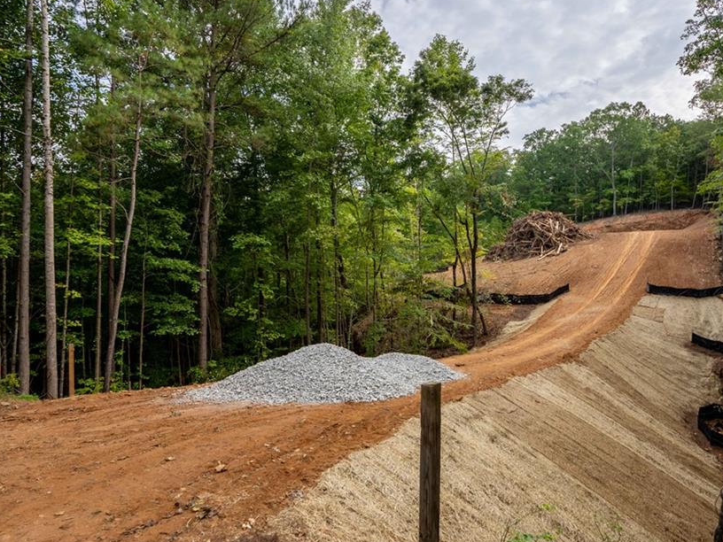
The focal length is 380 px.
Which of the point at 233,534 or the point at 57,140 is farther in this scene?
the point at 57,140

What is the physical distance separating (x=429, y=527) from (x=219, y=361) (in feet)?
43.6

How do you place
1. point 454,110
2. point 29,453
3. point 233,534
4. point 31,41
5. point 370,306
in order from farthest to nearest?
point 370,306, point 454,110, point 31,41, point 29,453, point 233,534

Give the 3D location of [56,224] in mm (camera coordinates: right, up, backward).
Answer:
(-10000, 1503, -13133)

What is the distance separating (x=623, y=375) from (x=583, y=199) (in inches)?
1553

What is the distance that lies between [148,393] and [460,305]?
11551 mm

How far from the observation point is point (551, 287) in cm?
2081

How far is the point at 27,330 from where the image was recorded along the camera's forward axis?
34.0ft

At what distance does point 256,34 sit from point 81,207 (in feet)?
25.6

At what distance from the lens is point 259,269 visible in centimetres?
1583

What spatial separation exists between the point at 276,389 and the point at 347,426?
7.24 feet

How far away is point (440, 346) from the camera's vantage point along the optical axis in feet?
52.2

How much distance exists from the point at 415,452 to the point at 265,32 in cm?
1269

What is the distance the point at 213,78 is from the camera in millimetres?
12559

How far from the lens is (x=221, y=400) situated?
23.1ft

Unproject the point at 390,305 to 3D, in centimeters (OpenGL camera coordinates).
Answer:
(122, -146, -1566)

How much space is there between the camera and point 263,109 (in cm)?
1297

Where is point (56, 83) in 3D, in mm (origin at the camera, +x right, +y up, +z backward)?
(-8463, 5196, -11233)

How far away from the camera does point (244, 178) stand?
49.6 ft

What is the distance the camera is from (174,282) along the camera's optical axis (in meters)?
15.1

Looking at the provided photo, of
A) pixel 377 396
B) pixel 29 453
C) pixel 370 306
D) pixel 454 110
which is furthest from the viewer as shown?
pixel 370 306

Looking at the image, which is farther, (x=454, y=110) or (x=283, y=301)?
(x=283, y=301)

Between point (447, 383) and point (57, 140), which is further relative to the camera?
point (57, 140)
